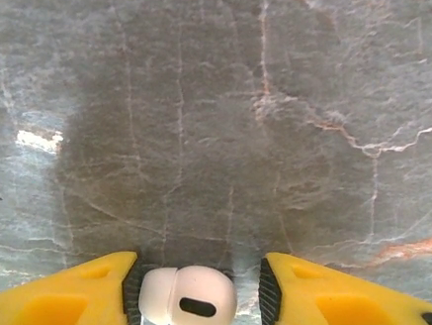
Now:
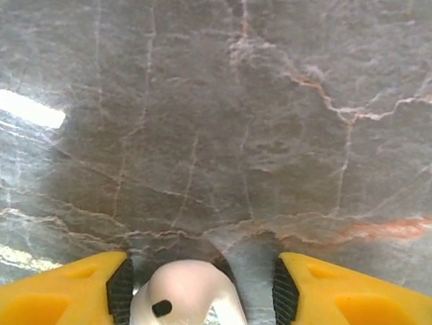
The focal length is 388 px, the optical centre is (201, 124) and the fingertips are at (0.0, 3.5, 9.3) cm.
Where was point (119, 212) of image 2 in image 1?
[167, 261]
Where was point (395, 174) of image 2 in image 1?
[424, 197]
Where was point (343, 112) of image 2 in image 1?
[367, 148]
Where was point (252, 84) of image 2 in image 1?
[278, 135]
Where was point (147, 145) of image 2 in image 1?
[187, 199]
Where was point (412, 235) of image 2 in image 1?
out of view
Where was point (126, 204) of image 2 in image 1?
[172, 253]
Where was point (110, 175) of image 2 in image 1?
[155, 230]
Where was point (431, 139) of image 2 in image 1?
out of view
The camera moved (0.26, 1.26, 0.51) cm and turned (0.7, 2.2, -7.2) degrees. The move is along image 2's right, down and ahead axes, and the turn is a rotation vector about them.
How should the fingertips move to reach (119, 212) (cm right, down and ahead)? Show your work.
In image 1: (167, 261)
Lens distortion: small
With the camera's turn undone = (167, 261) rotated by (-0.7, -2.2, 7.2) degrees = (134, 261)
Disparity in y = 261 - 212 = 49 px
Pixels from centre = 261 - 124 = 137 px
Depth = (focal length × move down - pixels from centre × move ahead) / disparity = (388 × 1.26 - 137 × 0.51) / 49 = (488.88 - 69.87) / 49 = 419.01 / 49 = 8.6 cm
Right of the camera = (x - centre x) × depth / focal length = (119 - 201) × 8.6 / 388 = -1.8 cm
Down from the camera = (y - centre y) × depth / focal length = (212 - 124) × 8.6 / 388 = 2.0 cm
From the fingertips = (right, down, depth) - fingertips = (-1.8, 2.0, 8.6) - (0.0, 3.5, 9.3) = (-1.8, -1.5, -0.7) cm
Between the fingers? maybe
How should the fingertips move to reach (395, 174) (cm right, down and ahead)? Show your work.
In image 1: (424, 197)
Lens distortion: small
With the camera's turn undone = (424, 197) rotated by (-0.7, -2.2, 7.2) degrees = (394, 226)
Disparity in y = 226 - 174 = 52 px
Pixels from centre = 226 - 124 = 102 px
Depth = (focal length × move down - pixels from centre × move ahead) / disparity = (388 × 1.26 - 102 × 0.51) / 52 = (488.88 - 52.02) / 52 = 436.86 / 52 = 8.4 cm
Right of the camera = (x - centre x) × depth / focal length = (395 - 201) × 8.4 / 388 = 4.2 cm
Down from the camera = (y - centre y) × depth / focal length = (174 - 124) × 8.4 / 388 = 1.1 cm
From the fingertips = (right, down, depth) - fingertips = (4.2, 1.1, 8.4) - (0.0, 3.5, 9.3) = (4.2, -2.4, -0.9) cm
Between the fingers? no
